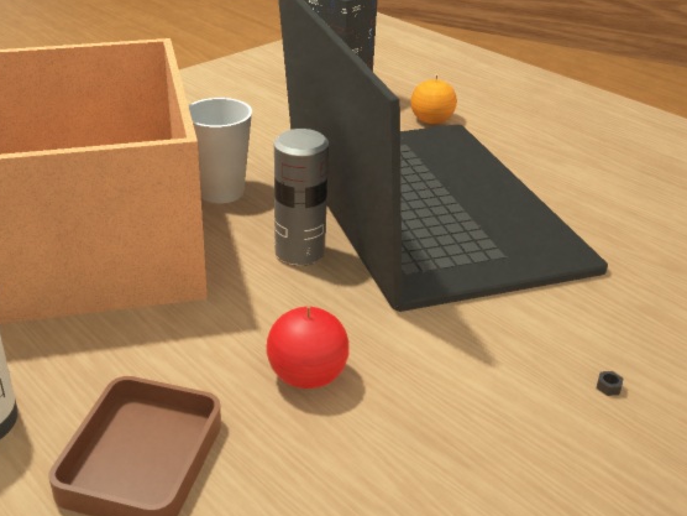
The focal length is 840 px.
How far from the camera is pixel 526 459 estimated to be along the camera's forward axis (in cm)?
66.4

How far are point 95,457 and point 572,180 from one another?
2.180 feet

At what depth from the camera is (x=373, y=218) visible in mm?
798

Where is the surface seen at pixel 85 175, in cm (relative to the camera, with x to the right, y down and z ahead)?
(-22.1, -7.1, 70.8)

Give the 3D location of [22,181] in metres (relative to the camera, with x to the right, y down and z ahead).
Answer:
(-0.271, -0.065, 0.696)

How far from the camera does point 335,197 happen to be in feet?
3.013

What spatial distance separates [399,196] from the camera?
0.731 metres

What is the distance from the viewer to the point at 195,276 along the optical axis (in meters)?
0.796

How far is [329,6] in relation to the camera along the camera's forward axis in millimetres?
1100

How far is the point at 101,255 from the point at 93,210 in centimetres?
4.8

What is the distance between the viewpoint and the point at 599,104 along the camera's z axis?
1.230 m

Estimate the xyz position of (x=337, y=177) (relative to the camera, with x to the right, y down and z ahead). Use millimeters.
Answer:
(-6, -85, 889)

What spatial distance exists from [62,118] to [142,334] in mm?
314

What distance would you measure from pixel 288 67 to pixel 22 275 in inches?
16.08

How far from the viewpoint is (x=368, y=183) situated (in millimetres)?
787

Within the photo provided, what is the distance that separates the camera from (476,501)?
0.627m
